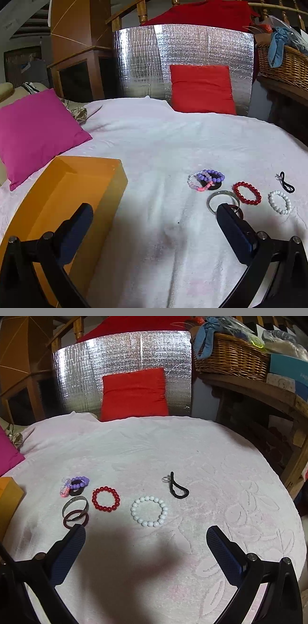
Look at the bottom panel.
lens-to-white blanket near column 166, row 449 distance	16.8 inches.
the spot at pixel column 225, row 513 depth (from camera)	9.7 inches.
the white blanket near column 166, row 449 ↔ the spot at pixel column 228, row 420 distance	33.9 inches.
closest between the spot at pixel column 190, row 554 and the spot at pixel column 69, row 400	The spot at pixel column 190, row 554.
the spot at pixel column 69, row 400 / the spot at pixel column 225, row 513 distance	48.1 inches.
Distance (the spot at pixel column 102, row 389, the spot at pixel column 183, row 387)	23.1 inches.
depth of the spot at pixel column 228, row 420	39.0 inches.
